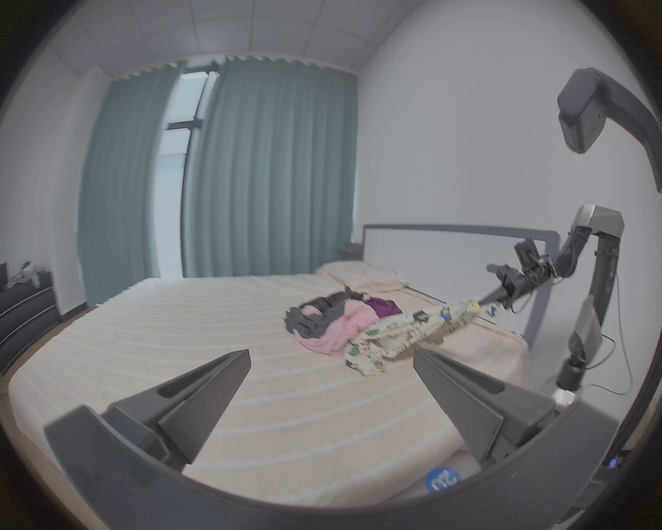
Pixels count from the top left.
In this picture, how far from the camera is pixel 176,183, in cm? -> 135.2
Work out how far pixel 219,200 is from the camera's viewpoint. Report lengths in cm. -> 147.3
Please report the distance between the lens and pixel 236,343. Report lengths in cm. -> 54.0
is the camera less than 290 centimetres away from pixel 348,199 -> Yes.
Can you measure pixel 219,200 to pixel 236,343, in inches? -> 57.9
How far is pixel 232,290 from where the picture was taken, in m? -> 1.053
